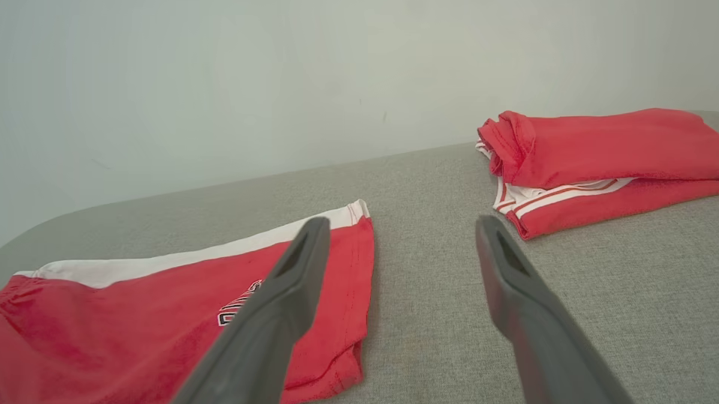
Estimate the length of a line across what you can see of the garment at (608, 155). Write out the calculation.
Actual span ≈ 19.6 cm
Edges: (497, 179), (716, 132)
Span in pixels = sqrt((716 - 497)^2 + (179 - 132)^2) = 224 px
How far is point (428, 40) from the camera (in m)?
0.519
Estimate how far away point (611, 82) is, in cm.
53.0
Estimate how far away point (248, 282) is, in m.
0.271
